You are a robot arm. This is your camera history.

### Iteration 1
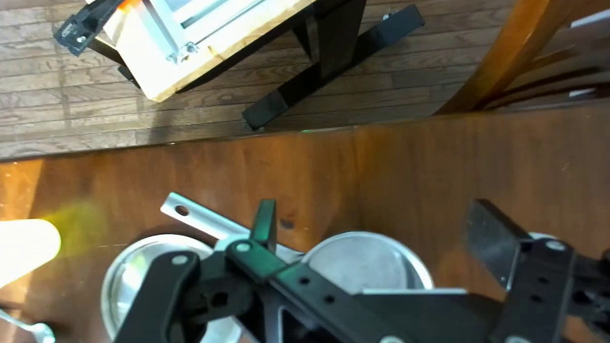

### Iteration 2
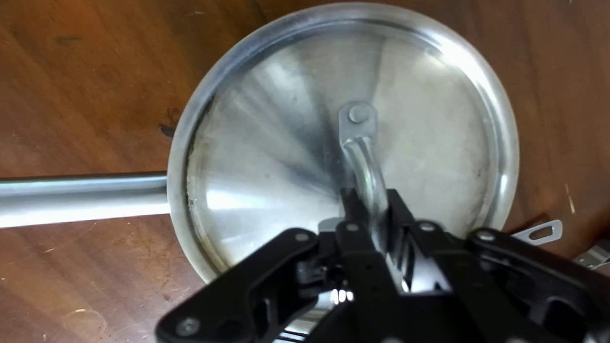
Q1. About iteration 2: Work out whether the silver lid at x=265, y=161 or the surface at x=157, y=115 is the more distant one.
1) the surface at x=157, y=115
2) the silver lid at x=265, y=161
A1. 1

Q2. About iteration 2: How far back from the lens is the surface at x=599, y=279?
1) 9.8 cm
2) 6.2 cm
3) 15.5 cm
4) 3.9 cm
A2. 1

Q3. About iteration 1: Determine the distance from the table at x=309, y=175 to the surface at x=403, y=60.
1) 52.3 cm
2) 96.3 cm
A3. 2

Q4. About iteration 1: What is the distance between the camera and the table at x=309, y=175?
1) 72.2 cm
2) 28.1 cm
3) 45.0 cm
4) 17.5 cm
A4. 3

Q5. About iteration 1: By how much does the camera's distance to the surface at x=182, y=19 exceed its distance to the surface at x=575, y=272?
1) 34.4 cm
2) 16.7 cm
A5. 1

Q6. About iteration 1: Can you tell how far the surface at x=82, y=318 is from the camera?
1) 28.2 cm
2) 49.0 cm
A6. 2

